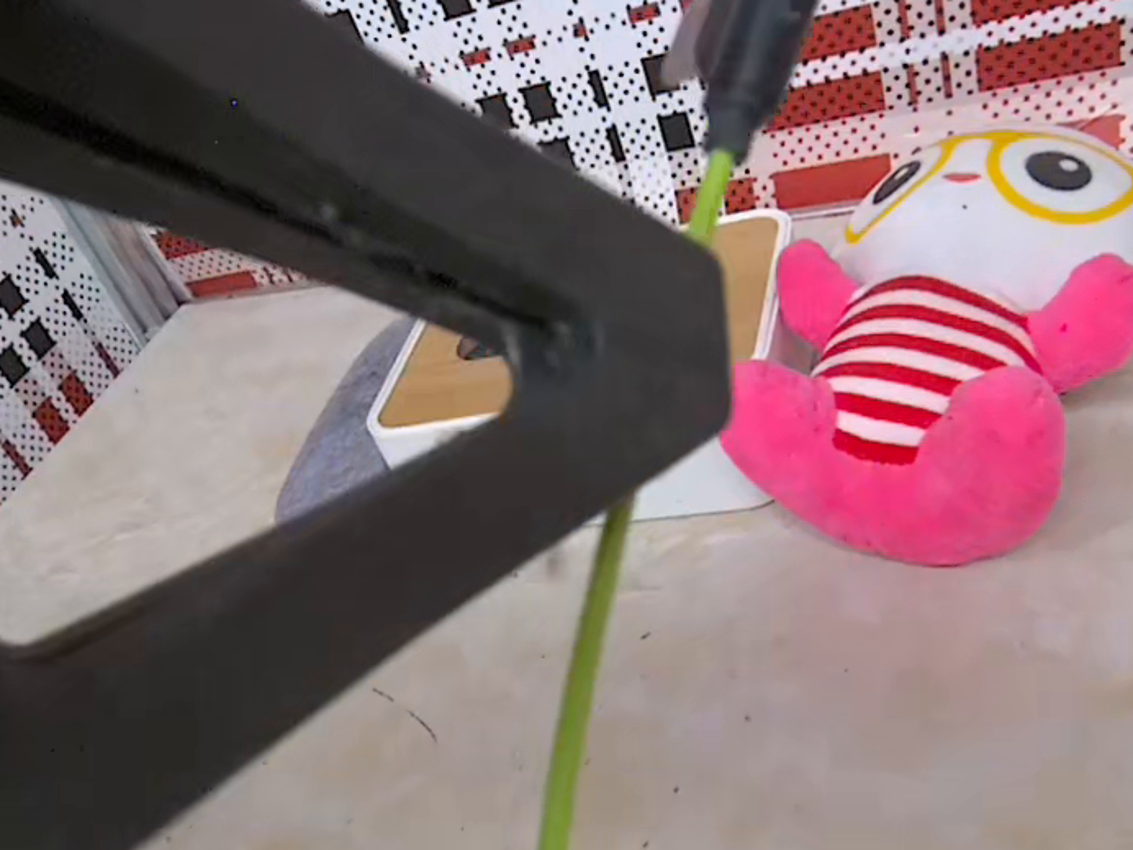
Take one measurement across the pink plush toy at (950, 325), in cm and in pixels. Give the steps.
Physical size ~ 16.7 cm
Edges: (827, 534), (1066, 130)
Apparent size = sqrt((1066 - 827)**2 + (534 - 130)**2) = 469 px
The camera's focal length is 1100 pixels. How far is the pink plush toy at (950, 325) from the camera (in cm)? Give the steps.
Distance from the camera = focal length * physical size / apparent size = 1100 * 16.7 / 469 = 39.2 cm
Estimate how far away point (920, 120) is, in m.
0.601
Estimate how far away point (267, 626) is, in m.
0.074
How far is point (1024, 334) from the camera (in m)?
0.382
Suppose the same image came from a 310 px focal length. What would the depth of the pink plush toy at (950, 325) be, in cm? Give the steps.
Distance from the camera = focal length * physical size / apparent size = 310 * 16.7 / 469 = 11.0 cm
